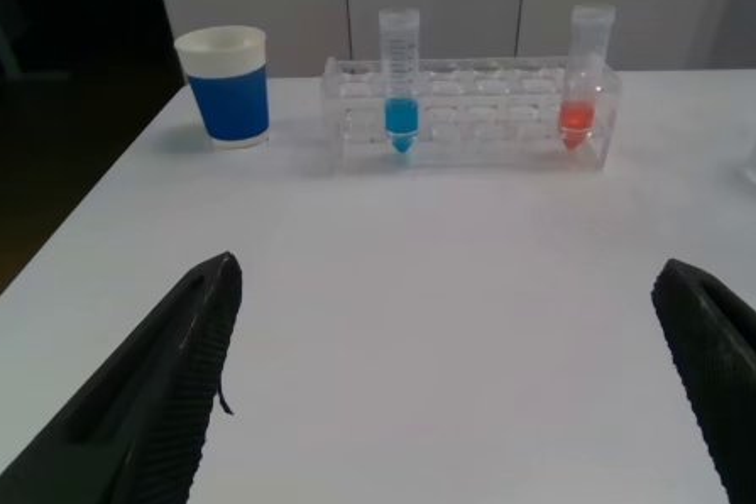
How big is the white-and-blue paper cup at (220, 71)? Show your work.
Actual size ≈ 10.6 cm
Endpoints: (219, 28), (224, 146)
Size in pixels = √((224 - 219)² + (146 - 28)²) = 118 px
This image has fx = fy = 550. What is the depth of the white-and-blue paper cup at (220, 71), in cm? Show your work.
Depth = focal length × actual size / size in pixels = 550 × 10.6 / 118 = 49.4 cm
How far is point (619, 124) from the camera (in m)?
0.535
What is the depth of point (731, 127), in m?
0.524
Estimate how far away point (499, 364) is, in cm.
30.1
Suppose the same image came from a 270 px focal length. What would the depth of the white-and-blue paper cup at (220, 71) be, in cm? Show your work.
Depth = focal length × actual size / size in pixels = 270 × 10.6 / 118 = 24.3 cm
